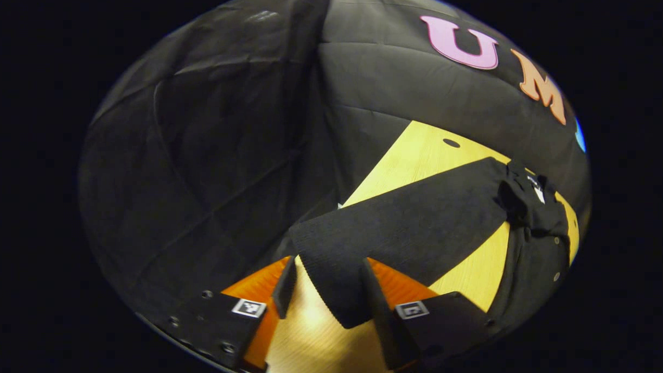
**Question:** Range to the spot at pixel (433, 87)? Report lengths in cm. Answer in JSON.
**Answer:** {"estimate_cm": 42}

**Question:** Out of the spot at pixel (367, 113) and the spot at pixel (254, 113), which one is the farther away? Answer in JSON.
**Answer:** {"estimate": "spot at pixel (367, 113)"}

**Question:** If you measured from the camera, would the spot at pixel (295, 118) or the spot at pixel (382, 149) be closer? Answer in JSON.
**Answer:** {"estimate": "spot at pixel (295, 118)"}

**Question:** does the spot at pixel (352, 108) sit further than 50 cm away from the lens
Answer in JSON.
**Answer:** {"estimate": true}

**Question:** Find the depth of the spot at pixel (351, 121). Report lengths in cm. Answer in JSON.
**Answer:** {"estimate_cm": 66}

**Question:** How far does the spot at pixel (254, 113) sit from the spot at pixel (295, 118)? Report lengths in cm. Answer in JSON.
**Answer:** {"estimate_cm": 17}

